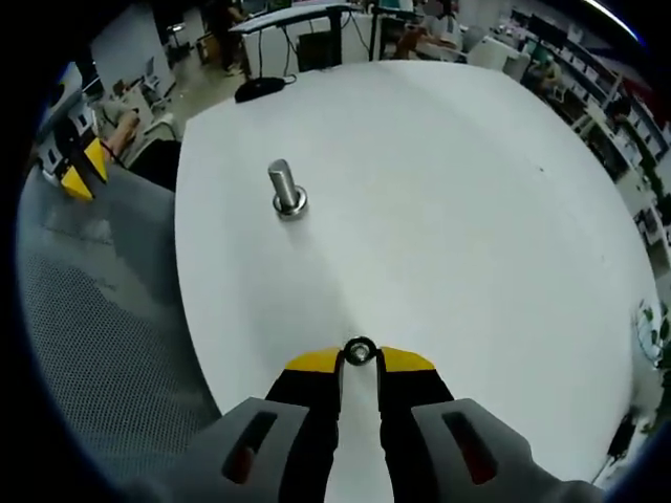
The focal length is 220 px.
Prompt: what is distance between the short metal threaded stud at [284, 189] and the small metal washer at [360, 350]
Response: Looks like 151 millimeters.

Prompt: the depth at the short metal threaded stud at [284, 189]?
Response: I'd say 193 millimeters.

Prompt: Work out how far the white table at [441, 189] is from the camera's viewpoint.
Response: 254 millimeters from the camera.

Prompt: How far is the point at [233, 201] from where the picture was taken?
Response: Around 244 millimeters.

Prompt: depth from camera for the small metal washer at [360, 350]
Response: The small metal washer at [360, 350] sits about 125 millimeters away.

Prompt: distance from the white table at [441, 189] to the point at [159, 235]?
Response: About 384 millimeters apart.

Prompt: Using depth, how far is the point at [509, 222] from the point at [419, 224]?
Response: That's roughly 136 millimeters.

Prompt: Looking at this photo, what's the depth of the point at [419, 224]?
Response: About 232 millimeters.

